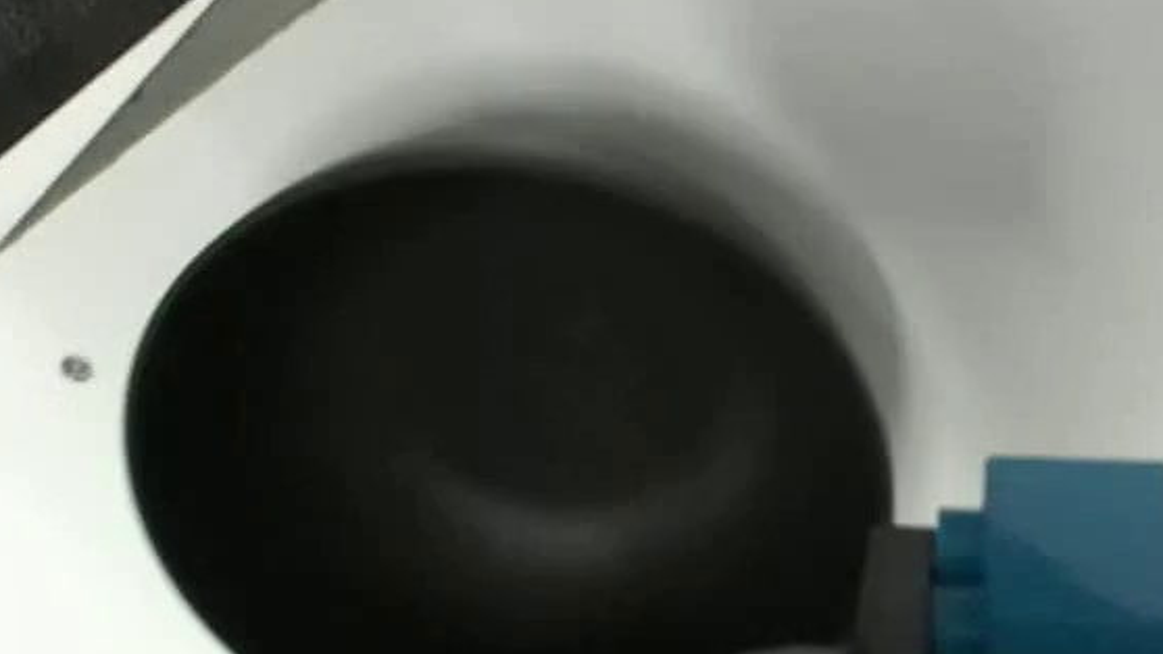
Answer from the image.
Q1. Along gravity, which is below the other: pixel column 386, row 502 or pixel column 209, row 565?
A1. pixel column 386, row 502

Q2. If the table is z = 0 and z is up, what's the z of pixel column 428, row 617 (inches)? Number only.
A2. 1.3

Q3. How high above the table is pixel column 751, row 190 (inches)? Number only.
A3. 0.0

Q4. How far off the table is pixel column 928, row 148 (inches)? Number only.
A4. 0.0

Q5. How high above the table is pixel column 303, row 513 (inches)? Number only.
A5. 1.4

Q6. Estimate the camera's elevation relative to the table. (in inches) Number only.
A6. 13.3

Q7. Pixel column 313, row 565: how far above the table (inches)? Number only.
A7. 1.6

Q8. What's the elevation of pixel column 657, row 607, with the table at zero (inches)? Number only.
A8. 1.0

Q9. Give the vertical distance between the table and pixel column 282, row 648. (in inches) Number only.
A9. 2.4

